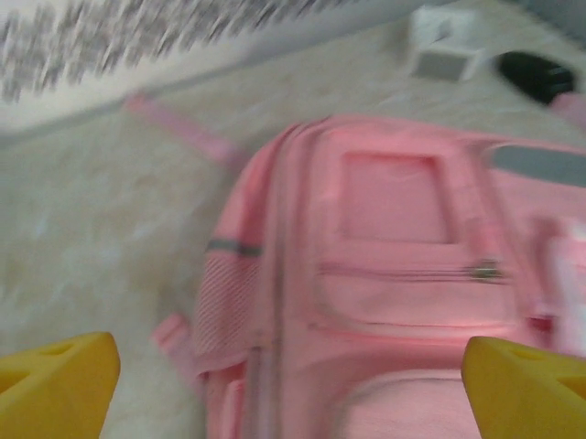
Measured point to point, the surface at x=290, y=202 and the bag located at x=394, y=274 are eight centimetres apart.
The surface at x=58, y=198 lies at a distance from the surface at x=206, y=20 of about twenty-four centimetres.
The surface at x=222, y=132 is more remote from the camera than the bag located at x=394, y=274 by nineteen centimetres.
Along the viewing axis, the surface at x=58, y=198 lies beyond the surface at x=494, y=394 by twenty-five centimetres.
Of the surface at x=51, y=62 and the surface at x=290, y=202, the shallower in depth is the surface at x=290, y=202.
